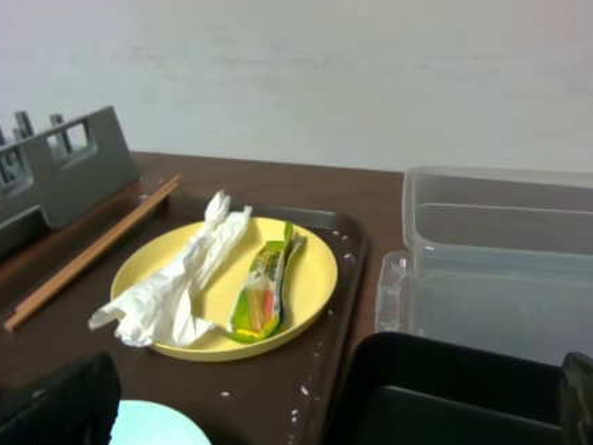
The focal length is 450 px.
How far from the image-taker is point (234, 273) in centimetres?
40.9

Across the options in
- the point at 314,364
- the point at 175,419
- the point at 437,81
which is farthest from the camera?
the point at 437,81

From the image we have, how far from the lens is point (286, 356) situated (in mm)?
323

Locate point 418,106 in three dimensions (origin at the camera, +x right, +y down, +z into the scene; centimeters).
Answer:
(15.7, -14.9, 56.0)

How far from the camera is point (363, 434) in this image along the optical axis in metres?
0.263

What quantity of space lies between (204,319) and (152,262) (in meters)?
0.091

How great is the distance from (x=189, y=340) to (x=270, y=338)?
5.8 cm

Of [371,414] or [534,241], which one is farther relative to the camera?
[534,241]

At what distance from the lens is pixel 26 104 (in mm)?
732

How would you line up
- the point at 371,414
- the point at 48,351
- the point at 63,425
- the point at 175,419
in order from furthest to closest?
the point at 48,351, the point at 371,414, the point at 175,419, the point at 63,425

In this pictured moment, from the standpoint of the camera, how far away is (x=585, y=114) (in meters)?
0.505

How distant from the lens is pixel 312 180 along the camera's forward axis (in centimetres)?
59.6

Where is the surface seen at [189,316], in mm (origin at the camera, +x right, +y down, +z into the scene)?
(-78, 70, 335)

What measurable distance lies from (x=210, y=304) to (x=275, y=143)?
32.7cm

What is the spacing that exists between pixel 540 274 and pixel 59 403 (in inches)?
10.74

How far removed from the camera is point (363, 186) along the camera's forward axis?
0.569m

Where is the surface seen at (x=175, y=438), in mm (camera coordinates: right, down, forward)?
(-61, 111, 230)

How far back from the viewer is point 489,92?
0.527m

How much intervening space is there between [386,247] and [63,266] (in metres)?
0.310

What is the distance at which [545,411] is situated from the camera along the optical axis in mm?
257

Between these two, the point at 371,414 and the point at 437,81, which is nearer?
the point at 371,414

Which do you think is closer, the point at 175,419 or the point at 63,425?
the point at 63,425

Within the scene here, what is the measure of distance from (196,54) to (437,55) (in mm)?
318
